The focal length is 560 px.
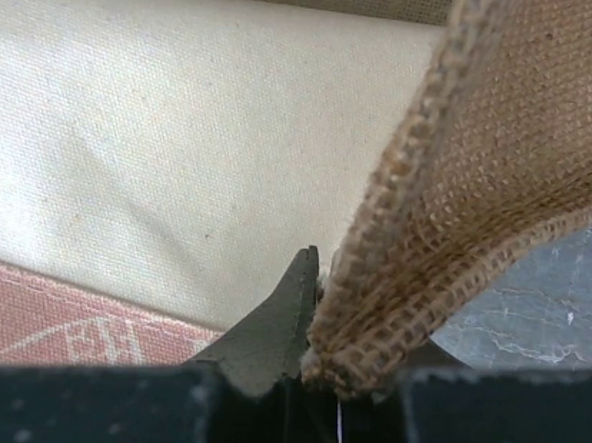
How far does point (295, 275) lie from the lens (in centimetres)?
12.4

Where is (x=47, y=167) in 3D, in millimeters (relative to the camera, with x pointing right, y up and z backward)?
(-66, 14, -153)

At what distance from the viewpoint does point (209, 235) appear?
0.507 feet

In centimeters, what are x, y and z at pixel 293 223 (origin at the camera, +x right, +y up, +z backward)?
(0.0, 0.0, -15.4)

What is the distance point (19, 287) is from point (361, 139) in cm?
10.3

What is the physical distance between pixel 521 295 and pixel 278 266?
17.7 centimetres

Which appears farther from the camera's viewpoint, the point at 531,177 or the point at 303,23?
the point at 303,23

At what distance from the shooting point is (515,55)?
0.101 m

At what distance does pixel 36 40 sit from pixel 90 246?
2.20 inches

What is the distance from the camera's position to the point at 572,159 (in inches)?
4.06

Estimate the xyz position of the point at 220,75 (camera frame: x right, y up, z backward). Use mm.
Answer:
(-20, 39, -148)

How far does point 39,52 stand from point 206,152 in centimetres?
5.0

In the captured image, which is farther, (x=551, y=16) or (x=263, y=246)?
(x=263, y=246)

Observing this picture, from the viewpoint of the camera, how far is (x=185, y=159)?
15.1 cm

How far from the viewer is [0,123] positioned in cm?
15.2

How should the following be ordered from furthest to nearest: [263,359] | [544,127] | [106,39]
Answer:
1. [106,39]
2. [544,127]
3. [263,359]

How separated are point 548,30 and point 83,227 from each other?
125mm

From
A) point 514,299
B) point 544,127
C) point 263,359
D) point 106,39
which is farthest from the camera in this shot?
point 514,299

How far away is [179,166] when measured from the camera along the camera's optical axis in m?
0.152

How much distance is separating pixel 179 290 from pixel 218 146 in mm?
41

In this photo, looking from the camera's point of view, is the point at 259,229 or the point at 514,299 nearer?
the point at 259,229

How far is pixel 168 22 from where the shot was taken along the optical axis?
14.7 centimetres

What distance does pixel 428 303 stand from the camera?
3.04 inches
